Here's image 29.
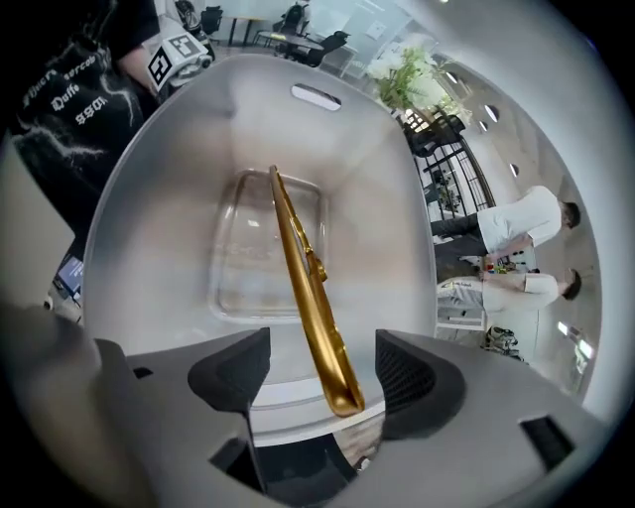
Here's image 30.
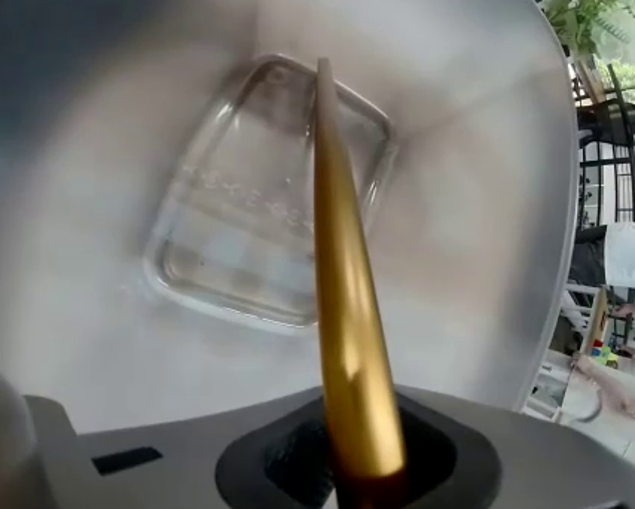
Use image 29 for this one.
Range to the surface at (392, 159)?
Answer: around 7.8 inches
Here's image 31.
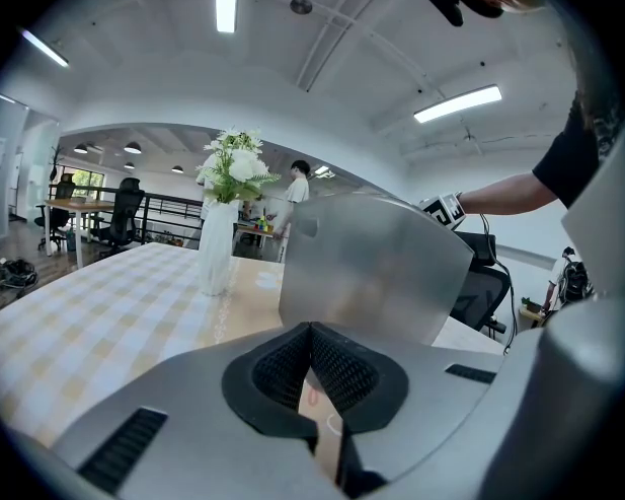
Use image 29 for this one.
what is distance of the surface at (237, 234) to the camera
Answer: around 10.5 inches
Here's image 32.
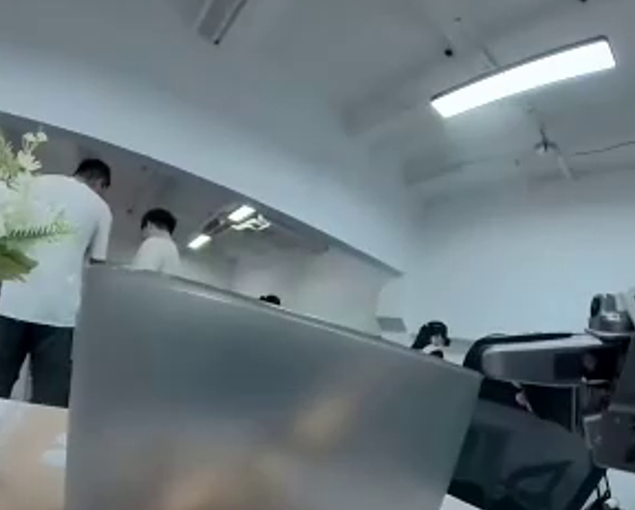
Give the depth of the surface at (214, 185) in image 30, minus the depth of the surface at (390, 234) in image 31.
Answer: 4.7 inches
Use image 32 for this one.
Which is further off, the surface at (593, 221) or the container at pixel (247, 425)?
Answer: the surface at (593, 221)
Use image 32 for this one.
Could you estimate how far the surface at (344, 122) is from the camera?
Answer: around 158.5 inches
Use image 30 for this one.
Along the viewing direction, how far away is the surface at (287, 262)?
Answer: around 10.5 inches
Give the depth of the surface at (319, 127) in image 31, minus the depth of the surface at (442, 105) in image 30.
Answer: 95.8 inches
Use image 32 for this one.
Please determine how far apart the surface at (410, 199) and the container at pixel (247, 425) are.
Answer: around 185.5 inches
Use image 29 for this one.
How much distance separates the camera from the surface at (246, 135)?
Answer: around 8.2 inches
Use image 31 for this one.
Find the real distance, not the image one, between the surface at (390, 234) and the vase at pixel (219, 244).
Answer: around 13.2 inches
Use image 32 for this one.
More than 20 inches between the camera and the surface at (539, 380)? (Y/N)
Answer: N
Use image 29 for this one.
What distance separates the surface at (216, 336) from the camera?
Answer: around 8.9 inches
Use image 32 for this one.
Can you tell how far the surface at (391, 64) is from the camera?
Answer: around 126.1 inches
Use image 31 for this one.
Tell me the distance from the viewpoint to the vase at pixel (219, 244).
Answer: around 12.4 inches
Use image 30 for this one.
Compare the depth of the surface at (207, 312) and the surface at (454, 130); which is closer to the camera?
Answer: the surface at (454, 130)
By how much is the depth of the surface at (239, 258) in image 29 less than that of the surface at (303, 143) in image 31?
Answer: 94.9 inches
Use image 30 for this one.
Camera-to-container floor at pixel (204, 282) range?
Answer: around 9.7 inches
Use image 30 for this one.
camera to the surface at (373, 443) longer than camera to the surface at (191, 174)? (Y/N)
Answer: N
